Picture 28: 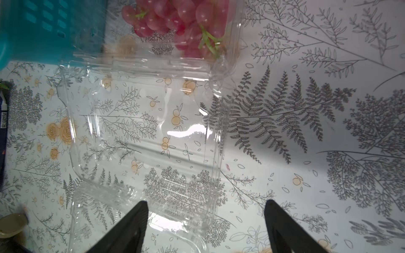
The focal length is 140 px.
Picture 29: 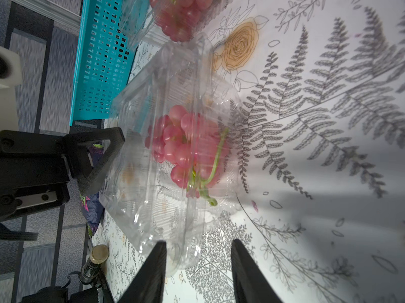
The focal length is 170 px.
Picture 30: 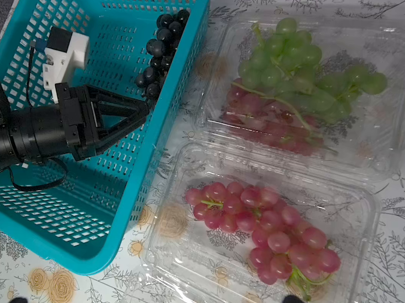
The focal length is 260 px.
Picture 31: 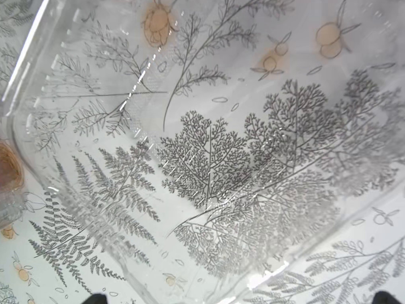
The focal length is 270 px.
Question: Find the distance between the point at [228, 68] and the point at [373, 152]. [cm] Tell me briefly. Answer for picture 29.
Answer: It comes to 12.3 centimetres.

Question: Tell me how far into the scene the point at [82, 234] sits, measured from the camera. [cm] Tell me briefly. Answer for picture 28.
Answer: Estimated at 24.6 centimetres.

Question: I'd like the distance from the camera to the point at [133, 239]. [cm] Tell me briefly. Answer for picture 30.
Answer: The point at [133, 239] sits about 30.7 centimetres away.

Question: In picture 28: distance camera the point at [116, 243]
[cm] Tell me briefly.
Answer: The depth is 6.5 centimetres.

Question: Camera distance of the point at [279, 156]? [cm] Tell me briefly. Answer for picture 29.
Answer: Maybe 11.8 centimetres.

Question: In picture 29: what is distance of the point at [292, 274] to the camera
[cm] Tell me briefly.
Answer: About 10.4 centimetres.

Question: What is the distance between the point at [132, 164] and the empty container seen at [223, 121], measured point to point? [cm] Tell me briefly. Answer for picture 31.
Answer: Roughly 7.1 centimetres.

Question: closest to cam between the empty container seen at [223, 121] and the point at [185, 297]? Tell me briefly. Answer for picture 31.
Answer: The empty container seen at [223, 121] is nearer.

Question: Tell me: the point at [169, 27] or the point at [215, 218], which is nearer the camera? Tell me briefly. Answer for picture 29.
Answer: The closer one is the point at [215, 218].

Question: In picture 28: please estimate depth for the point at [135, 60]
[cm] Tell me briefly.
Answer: 21.0 centimetres.

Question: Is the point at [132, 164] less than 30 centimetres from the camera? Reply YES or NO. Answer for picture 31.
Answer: YES

